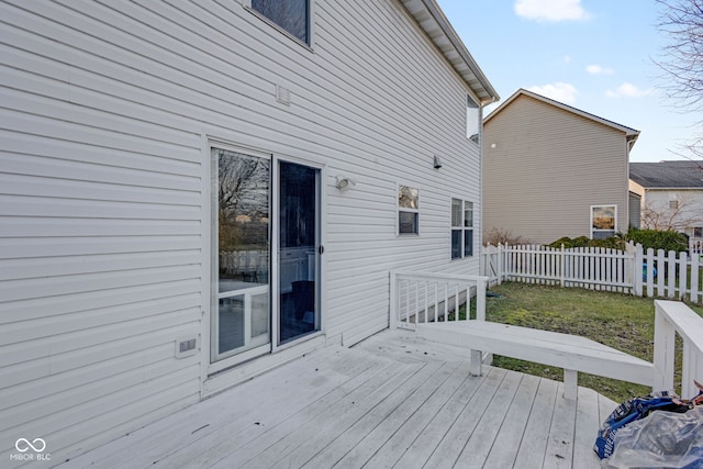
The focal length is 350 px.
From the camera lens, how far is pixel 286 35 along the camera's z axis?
3.45m

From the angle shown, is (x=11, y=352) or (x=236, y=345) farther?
(x=236, y=345)

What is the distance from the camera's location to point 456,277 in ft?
15.0

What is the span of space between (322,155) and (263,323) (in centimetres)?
190

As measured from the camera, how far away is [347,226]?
4348 millimetres

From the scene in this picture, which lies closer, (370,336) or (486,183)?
(370,336)

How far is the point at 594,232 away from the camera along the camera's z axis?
1348 cm

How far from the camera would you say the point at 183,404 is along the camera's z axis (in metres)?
2.54

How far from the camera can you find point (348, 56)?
4.44 meters

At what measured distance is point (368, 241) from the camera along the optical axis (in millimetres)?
4801

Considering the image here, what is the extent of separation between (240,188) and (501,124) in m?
15.4

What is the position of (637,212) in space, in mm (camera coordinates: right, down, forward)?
(12785, -982, 15688)

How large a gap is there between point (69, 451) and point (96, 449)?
0.43 ft

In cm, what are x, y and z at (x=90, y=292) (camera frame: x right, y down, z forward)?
(-156, 35, 209)

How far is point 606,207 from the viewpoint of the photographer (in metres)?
13.1

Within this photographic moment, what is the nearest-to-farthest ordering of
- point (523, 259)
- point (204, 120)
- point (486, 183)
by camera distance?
point (204, 120) < point (523, 259) < point (486, 183)

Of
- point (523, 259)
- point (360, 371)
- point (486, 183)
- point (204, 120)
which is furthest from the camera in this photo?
point (486, 183)

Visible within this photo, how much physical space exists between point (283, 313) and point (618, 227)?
1417 centimetres

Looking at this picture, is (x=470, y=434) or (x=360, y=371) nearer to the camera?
(x=470, y=434)

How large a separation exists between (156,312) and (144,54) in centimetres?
173

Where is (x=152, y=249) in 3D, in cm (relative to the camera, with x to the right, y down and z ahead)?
(-135, 10, 238)

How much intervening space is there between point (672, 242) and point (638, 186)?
11939 millimetres

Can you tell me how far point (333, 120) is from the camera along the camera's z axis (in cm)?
414
